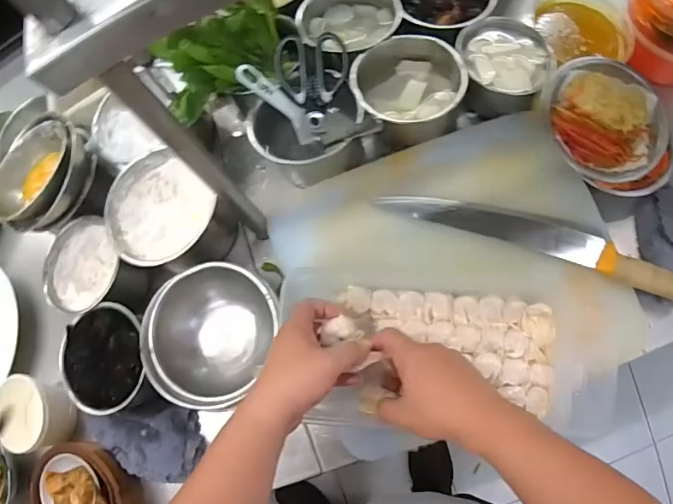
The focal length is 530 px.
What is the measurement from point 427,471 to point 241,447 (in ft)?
3.39

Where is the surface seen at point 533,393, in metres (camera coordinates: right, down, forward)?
(0.217, 0.150, 0.535)

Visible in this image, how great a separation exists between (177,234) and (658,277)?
0.61 metres

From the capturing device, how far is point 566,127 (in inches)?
22.93

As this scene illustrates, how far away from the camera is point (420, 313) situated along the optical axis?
0.58m

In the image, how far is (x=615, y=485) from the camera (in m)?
0.35

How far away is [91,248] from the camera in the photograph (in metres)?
0.71

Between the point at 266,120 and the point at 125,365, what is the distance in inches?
14.02

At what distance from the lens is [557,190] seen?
24.24 inches

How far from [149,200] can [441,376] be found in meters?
0.45

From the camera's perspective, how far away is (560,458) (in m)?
0.38

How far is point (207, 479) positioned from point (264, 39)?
22.98 inches

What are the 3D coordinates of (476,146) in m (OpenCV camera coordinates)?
(0.179, -0.141, 0.658)

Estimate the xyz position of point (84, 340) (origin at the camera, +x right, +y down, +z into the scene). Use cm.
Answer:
(-32.1, 10.1, 60.8)

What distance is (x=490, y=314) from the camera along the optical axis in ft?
1.85

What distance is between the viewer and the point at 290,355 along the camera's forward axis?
46.7 cm

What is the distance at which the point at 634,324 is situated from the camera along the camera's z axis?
1.810ft
